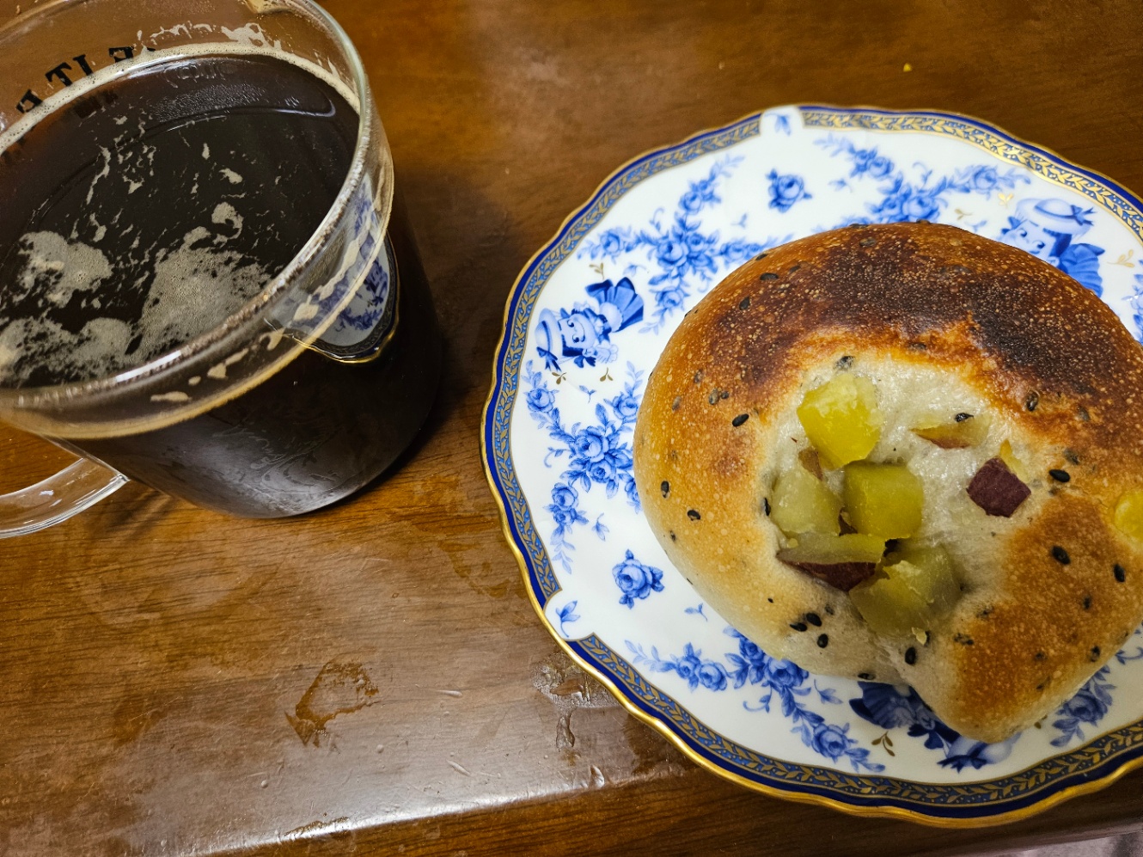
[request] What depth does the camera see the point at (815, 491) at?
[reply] Roughly 18.9 cm.
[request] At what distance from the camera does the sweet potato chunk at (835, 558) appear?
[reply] Roughly 18.6 cm.
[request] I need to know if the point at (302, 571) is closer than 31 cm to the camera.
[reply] Yes.
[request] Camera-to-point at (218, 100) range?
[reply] Roughly 22.1 cm.
